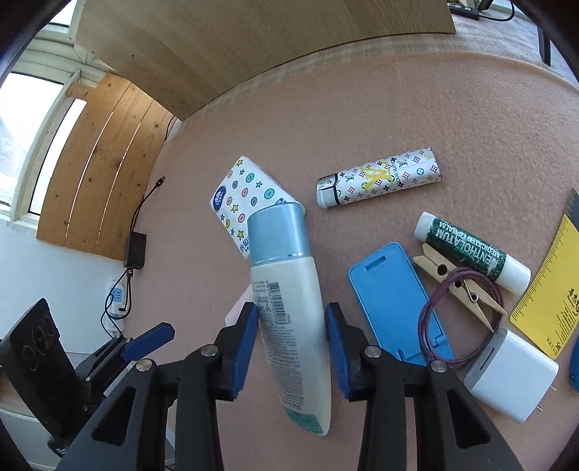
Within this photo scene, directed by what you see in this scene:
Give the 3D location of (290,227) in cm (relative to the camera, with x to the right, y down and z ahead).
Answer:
(0.0, -1.2, 11.3)

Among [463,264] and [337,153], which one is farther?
[337,153]

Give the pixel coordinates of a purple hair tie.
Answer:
(434, 326)

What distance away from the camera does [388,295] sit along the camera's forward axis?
4.35 inches

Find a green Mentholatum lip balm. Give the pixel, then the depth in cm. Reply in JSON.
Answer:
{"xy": [470, 246], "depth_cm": 8.0}

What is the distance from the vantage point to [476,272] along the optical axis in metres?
0.077

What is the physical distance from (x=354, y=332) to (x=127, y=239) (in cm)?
43.9

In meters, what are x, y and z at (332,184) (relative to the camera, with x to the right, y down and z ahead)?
(0.026, -0.043, 0.137)

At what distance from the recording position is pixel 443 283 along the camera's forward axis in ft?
0.269

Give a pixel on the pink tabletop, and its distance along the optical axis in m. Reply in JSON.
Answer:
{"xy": [380, 108], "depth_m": 0.134}

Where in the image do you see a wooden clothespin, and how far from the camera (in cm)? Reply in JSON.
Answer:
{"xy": [457, 284], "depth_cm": 8.6}

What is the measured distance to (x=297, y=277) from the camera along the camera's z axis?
10.8cm

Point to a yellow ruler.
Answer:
[553,290]

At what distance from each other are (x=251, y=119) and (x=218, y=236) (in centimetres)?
14.4

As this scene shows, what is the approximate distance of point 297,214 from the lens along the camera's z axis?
0.382 feet

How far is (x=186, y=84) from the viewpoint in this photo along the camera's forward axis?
29.0 centimetres

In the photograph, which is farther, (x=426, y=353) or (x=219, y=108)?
(x=219, y=108)

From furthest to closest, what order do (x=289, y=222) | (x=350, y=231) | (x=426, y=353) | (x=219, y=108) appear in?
(x=219, y=108) → (x=350, y=231) → (x=289, y=222) → (x=426, y=353)

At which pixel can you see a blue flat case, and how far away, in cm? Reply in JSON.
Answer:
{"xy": [394, 300], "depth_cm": 10.8}

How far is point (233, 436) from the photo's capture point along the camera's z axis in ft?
0.532

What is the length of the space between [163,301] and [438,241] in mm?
324

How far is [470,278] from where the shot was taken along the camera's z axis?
0.263 feet

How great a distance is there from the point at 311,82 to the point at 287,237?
0.613 ft
